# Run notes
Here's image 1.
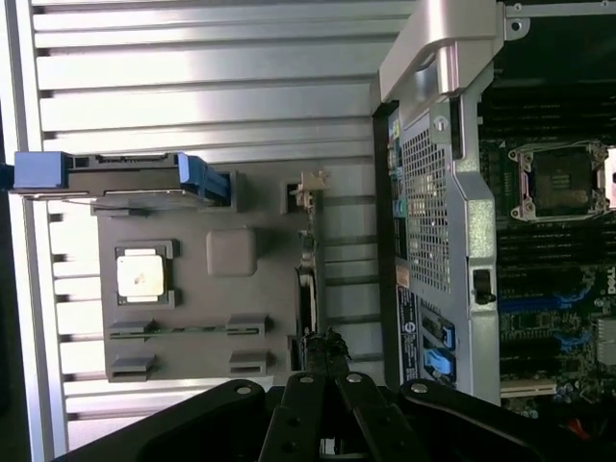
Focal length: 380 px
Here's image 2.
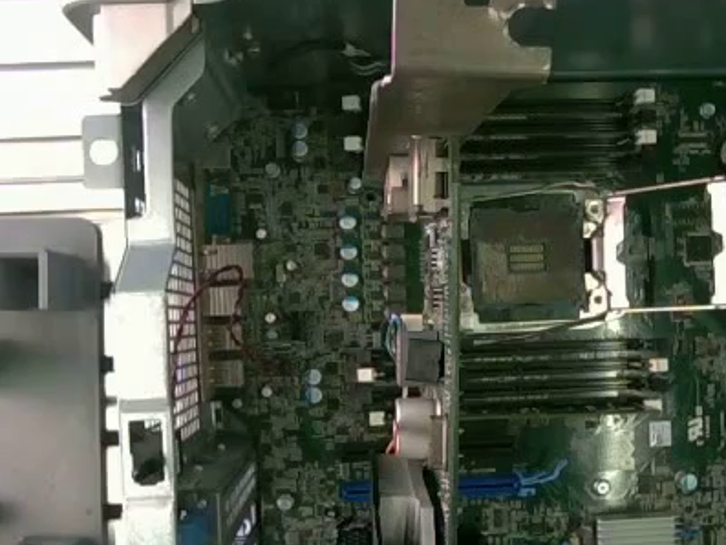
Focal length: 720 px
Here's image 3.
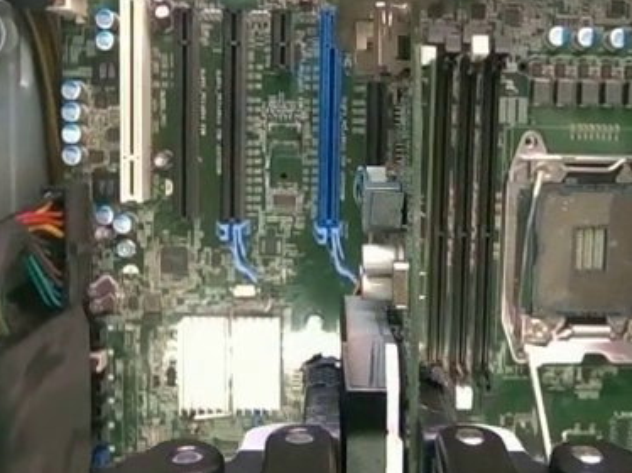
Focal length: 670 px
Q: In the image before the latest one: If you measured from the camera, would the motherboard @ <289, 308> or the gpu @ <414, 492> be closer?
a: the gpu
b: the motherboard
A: a
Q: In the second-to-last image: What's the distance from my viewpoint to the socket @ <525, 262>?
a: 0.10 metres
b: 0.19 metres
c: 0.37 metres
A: c
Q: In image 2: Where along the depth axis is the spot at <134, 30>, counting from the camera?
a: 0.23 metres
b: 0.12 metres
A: a
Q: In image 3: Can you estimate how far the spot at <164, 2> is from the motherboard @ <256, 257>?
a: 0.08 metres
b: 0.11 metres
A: b
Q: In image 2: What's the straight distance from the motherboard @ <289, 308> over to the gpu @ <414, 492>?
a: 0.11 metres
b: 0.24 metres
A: b
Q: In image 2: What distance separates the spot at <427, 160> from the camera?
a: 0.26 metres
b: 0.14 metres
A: b
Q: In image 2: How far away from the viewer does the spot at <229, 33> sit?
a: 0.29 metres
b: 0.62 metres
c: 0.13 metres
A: a
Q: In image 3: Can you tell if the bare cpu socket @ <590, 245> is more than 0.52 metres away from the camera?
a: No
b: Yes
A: a
